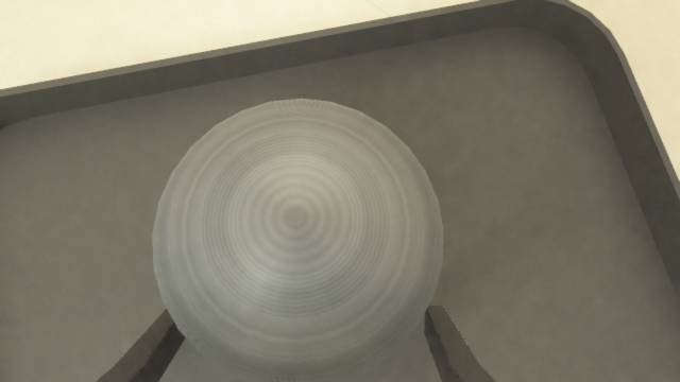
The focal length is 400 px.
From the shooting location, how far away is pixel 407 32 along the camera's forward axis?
0.465 ft

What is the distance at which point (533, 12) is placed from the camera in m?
0.15

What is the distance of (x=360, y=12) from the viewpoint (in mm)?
155

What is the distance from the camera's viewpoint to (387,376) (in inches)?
4.90

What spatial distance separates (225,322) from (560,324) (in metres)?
0.11

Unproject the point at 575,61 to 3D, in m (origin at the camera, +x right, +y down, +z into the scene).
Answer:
(0.088, -0.049, 0.152)

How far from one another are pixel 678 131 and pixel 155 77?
0.19 m

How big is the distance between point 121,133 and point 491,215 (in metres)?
0.13

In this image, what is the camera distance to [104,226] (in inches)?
5.11

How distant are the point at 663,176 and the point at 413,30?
0.308ft

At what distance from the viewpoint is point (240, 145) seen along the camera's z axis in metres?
0.07

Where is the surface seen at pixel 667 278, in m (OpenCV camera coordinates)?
(0.110, 0.029, 0.136)

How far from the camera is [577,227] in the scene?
0.453 feet

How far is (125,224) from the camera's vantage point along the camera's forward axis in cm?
13.0
